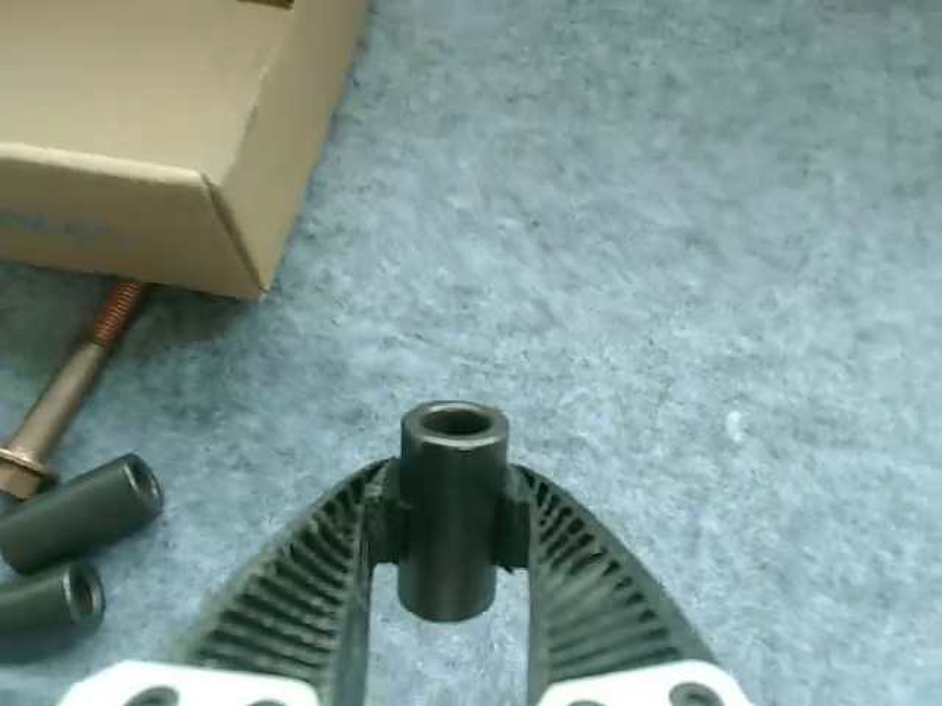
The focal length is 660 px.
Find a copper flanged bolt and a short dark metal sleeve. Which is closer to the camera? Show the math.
Copper flanged bolt: at (24, 455), depth ≈ 17.0 cm
Short dark metal sleeve: at (452, 462), depth ≈ 10.8 cm
Depths: 10.8 < 17.0
Closer to the camera: short dark metal sleeve
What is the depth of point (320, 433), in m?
0.190
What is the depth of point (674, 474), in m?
0.191
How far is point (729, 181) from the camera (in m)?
0.233
